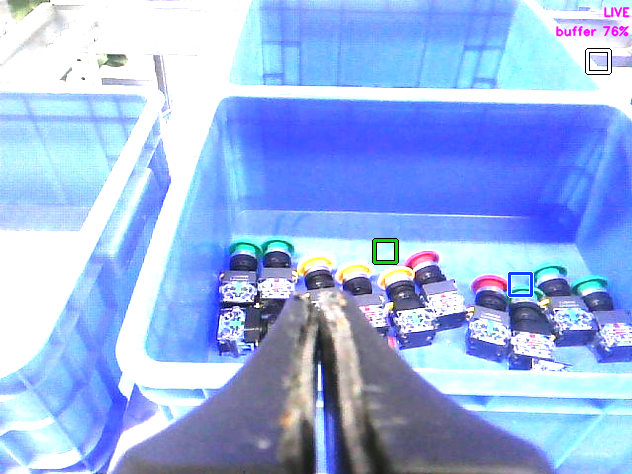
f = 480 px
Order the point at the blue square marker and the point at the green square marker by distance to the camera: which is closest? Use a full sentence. Of the point at the blue square marker and the point at the green square marker, nearest the camera position is the point at the blue square marker.
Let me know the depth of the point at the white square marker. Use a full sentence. The distance between the lens and the point at the white square marker is 110.5 cm.
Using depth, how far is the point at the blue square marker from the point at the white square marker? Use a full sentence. The vector from the point at the blue square marker to the point at the white square marker has a length of 86.8 cm.
